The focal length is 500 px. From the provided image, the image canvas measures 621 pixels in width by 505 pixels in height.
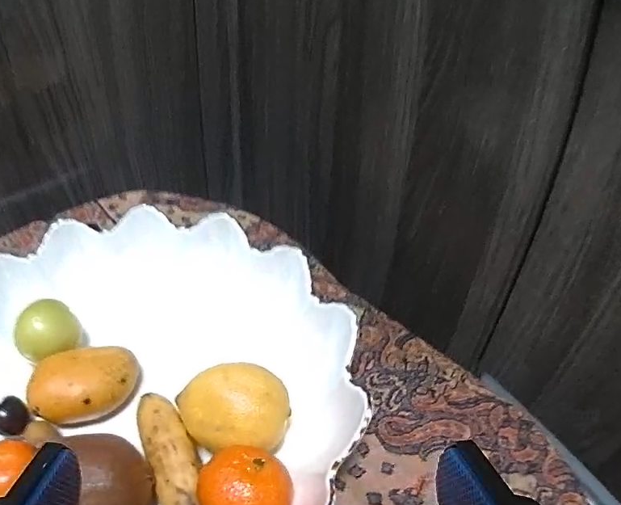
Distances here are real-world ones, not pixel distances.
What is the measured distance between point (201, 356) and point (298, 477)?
116 millimetres

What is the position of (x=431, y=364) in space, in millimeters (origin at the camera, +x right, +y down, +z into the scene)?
(88, 79, 344)

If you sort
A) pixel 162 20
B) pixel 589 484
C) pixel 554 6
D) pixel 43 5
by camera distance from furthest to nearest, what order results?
pixel 162 20 > pixel 43 5 > pixel 589 484 > pixel 554 6

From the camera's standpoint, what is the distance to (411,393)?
0.315 metres

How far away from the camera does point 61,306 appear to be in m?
0.302

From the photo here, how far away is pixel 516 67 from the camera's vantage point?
27.3 cm

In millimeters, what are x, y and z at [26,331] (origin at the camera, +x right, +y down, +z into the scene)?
(-185, 49, 285)

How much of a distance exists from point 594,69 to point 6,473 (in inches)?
15.43

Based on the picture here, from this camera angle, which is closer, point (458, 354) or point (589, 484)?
point (589, 484)

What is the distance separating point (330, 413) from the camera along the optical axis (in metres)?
0.255

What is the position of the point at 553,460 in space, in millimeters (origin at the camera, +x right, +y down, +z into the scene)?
(163, 130, 278)

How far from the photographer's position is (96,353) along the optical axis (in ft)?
0.935

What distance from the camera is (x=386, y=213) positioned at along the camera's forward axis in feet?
1.397

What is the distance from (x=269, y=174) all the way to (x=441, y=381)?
326mm

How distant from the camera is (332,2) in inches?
14.76

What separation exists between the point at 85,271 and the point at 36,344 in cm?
7.1

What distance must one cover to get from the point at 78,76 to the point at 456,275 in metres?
0.396

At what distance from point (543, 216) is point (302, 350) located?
17.9 cm

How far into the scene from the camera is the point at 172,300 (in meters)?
0.341

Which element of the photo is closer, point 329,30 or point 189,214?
point 329,30

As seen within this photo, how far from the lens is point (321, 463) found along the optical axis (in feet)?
0.759

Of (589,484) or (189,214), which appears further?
(189,214)

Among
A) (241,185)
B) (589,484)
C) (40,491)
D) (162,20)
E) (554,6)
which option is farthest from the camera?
(241,185)
